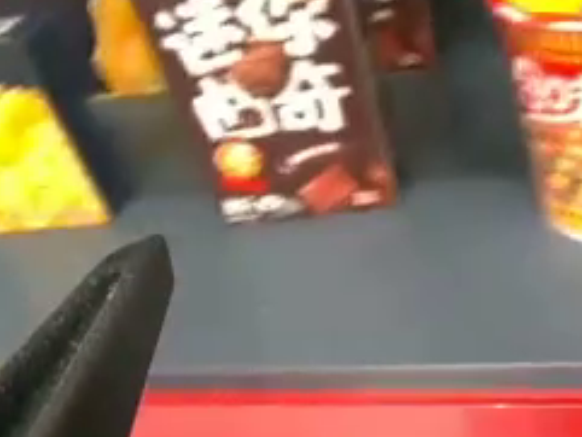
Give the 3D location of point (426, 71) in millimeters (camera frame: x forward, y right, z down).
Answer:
(452, 78, -82)

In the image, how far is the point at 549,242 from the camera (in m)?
0.322

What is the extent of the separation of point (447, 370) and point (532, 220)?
89mm

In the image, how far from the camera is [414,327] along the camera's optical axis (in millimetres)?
303

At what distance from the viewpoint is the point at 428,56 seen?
449 millimetres

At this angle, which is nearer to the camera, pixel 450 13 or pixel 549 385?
pixel 549 385

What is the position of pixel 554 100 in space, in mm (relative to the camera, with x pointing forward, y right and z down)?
(277, 93, -42)

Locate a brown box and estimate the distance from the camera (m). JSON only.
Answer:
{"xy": [247, 47], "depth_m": 0.324}

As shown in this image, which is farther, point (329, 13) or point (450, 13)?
point (450, 13)

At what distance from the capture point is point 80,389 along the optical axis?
0.316ft

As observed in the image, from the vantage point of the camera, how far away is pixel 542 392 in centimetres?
27.1

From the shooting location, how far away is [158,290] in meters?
0.125

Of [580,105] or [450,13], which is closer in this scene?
[580,105]

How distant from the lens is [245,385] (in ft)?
1.018

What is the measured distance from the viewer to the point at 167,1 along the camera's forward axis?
0.321 metres

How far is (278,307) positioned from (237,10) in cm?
11.5
